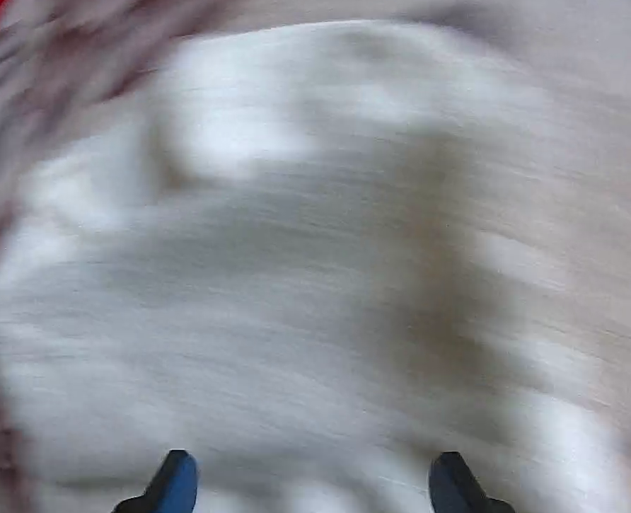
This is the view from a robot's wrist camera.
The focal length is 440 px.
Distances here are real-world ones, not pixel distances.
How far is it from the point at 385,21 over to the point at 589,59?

4.7 in

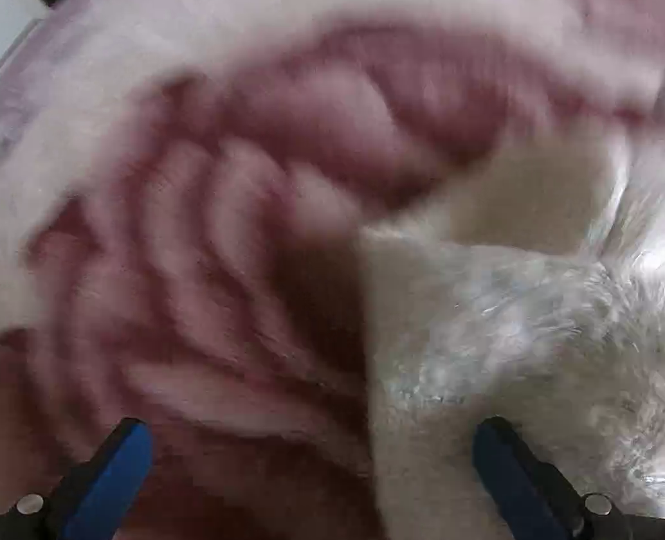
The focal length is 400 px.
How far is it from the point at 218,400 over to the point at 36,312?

6.0 in

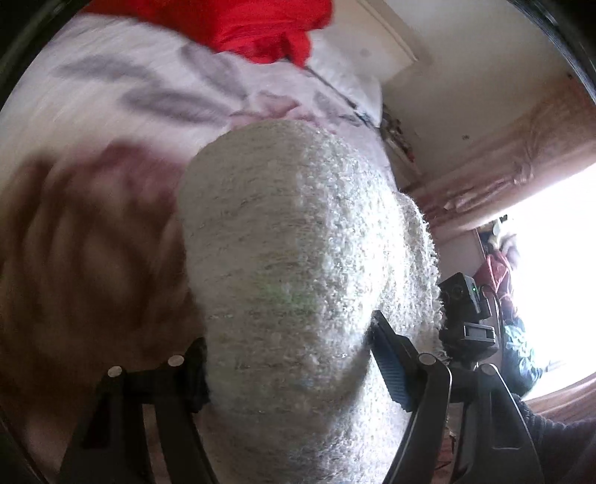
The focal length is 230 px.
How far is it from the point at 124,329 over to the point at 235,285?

5.5 in

